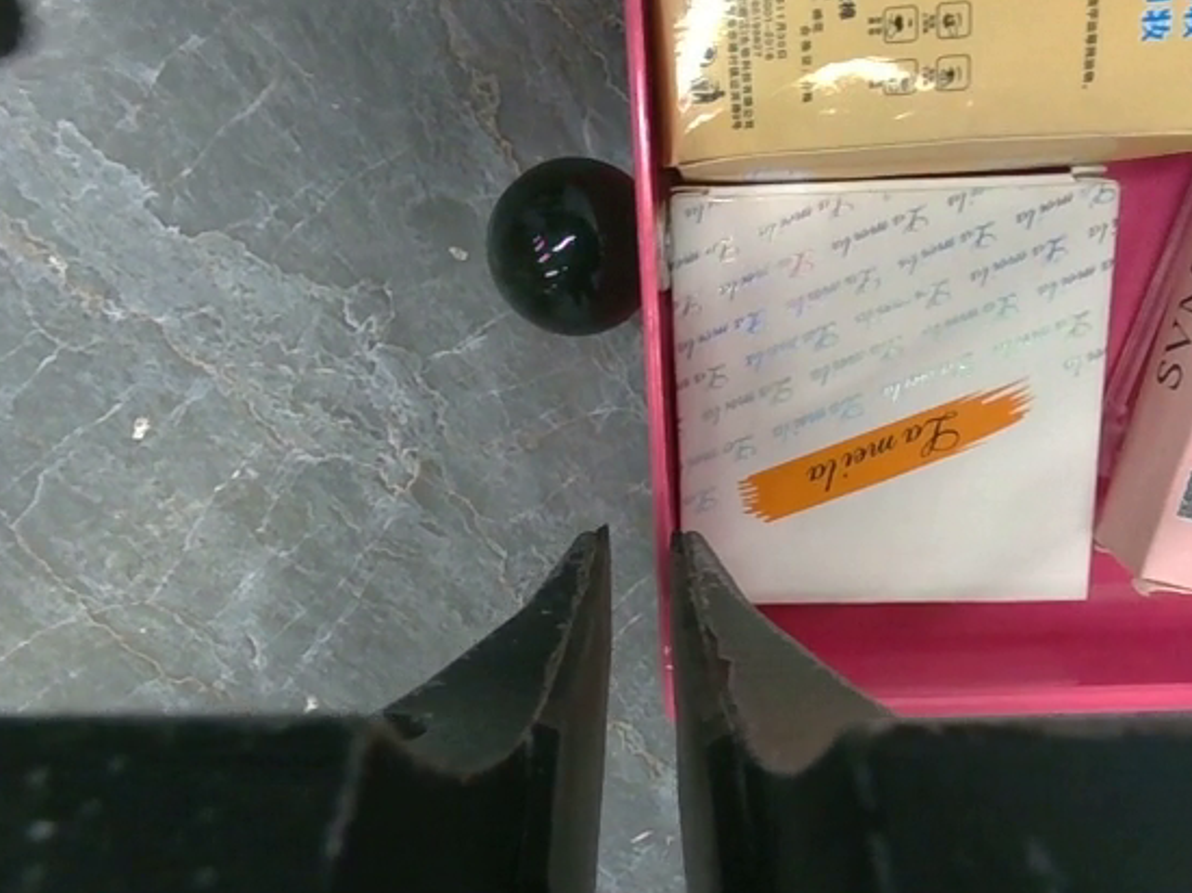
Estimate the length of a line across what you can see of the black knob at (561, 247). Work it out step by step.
Physical span ≈ 3.0 cm
Opposite edges: (558, 159), (564, 334)
Apparent span = √((564 − 558)² + (334 − 159)²) = 175 px
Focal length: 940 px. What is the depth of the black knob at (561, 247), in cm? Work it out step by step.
Depth = focal length × physical span / apparent span = 940 × 3.0 / 175 = 16.1 cm
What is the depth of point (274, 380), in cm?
19.7
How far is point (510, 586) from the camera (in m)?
0.22
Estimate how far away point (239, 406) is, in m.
0.20
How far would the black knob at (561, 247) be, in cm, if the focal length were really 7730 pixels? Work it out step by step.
Depth = focal length × physical span / apparent span = 7730 × 3.0 / 175 = 132.5 cm
